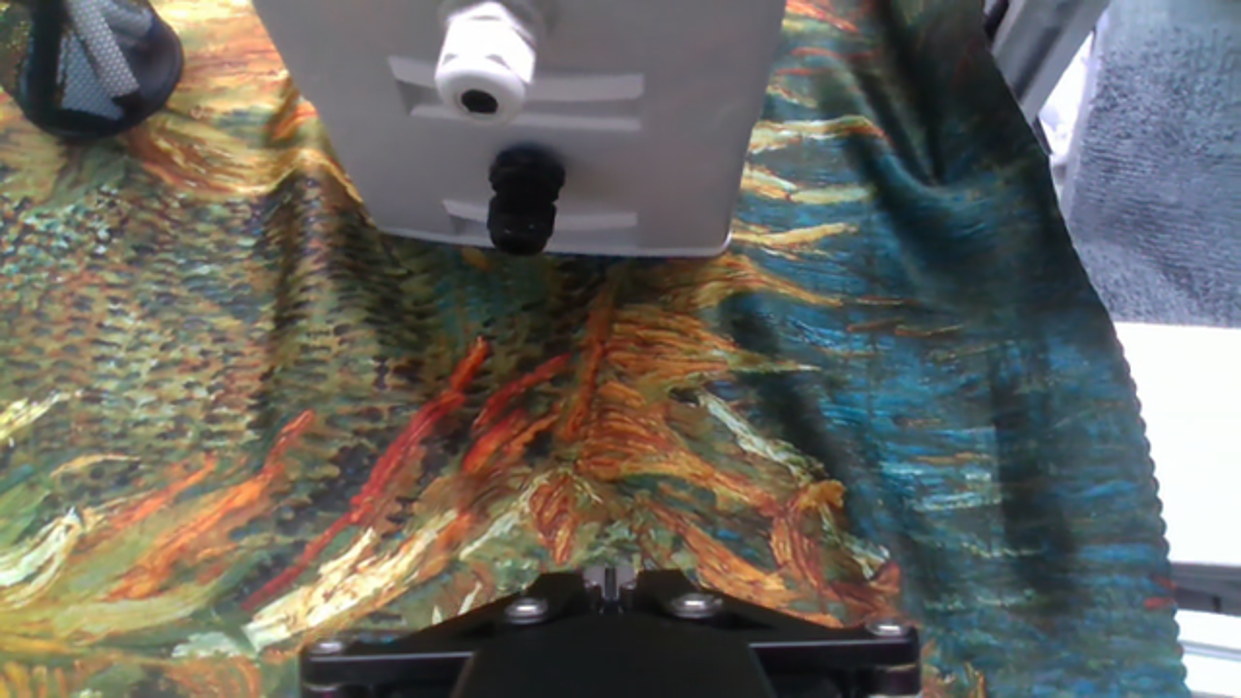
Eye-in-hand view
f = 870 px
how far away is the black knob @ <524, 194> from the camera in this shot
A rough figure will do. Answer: It's 33 centimeters away.
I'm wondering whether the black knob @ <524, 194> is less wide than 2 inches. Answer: yes
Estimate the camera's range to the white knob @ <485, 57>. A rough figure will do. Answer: 24 centimeters.
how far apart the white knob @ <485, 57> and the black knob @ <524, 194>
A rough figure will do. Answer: Roughly 9 centimeters.
